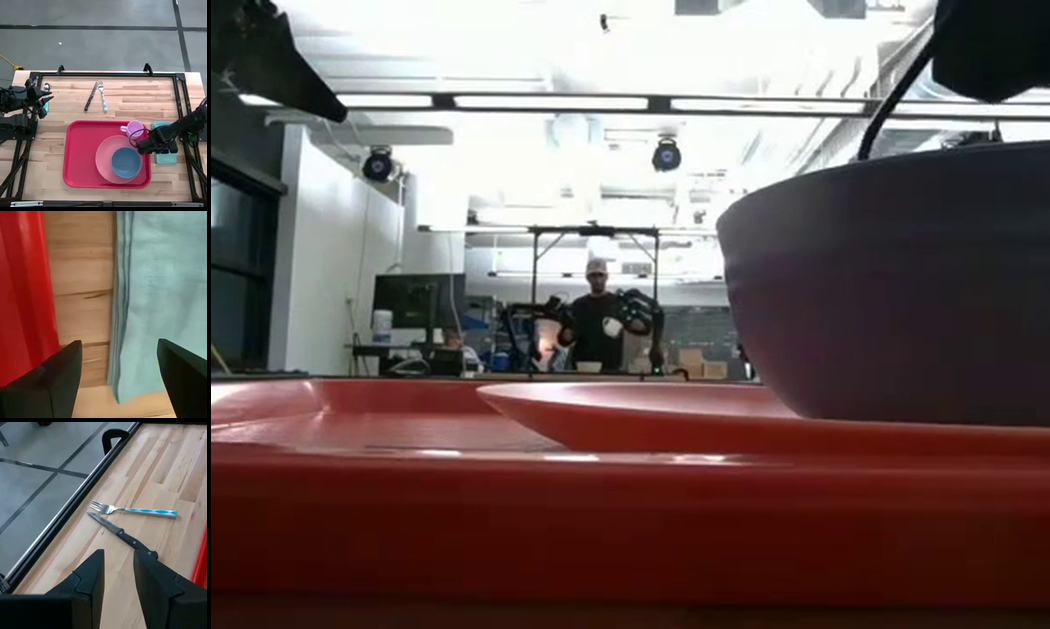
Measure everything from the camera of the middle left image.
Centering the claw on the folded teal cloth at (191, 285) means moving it 47 mm to the right and 31 mm up.
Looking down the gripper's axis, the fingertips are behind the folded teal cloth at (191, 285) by 24 mm.
